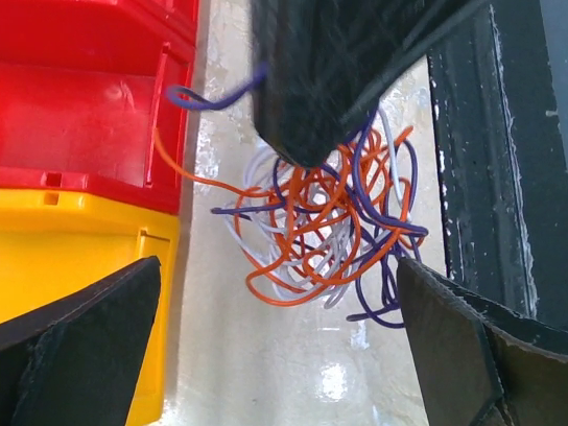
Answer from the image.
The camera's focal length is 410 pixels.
Pushed sideways the long way to the frame's border, which border does the red plastic bin seen at (67, 67) hit, left or right?
(A) left (B) right
-> B
With the gripper at the image centre, which of its sides is less likely to bump the red plastic bin seen at (67, 67), left or right?
(A) right (B) left
-> A
